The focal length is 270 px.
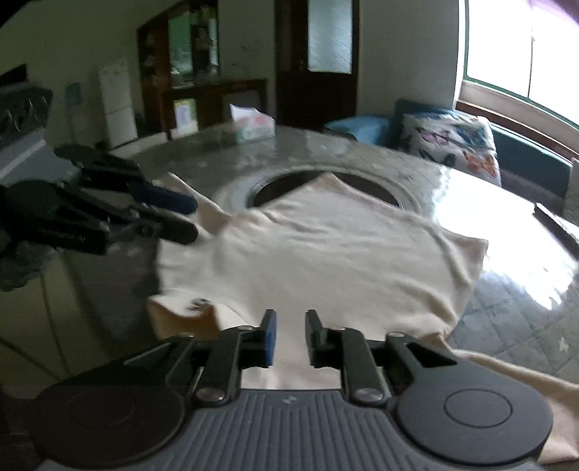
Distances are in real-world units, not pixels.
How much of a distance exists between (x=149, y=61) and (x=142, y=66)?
0.593ft

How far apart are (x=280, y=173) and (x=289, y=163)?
52 millimetres

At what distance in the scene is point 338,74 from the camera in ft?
6.574

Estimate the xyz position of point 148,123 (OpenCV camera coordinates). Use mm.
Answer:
(-2511, -2279, 3919)

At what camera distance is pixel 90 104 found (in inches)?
113.27

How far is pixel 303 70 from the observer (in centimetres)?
225.2

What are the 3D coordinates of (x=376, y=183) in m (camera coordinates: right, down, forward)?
(0.154, -0.120, 0.454)

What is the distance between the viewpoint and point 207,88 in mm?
2166

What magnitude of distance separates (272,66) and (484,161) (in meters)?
2.037

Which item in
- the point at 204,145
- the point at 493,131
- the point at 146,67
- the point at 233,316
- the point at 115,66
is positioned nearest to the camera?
the point at 233,316

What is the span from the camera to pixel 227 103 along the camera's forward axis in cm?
267.7

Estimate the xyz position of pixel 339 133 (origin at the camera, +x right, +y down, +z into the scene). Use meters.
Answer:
(0.263, -0.619, 1.312)

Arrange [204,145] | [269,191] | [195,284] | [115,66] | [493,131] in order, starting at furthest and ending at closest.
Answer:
1. [115,66]
2. [493,131]
3. [204,145]
4. [269,191]
5. [195,284]

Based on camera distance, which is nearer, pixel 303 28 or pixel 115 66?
pixel 303 28

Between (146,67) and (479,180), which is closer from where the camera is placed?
(479,180)

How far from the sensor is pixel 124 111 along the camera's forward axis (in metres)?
3.150

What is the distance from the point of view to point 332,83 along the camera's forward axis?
2083 millimetres

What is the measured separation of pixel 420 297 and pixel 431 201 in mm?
243

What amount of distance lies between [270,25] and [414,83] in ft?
4.809

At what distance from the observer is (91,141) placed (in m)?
3.199

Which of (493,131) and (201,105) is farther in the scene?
(201,105)

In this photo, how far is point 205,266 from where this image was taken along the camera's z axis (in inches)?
10.49

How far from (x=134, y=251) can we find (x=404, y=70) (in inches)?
82.11
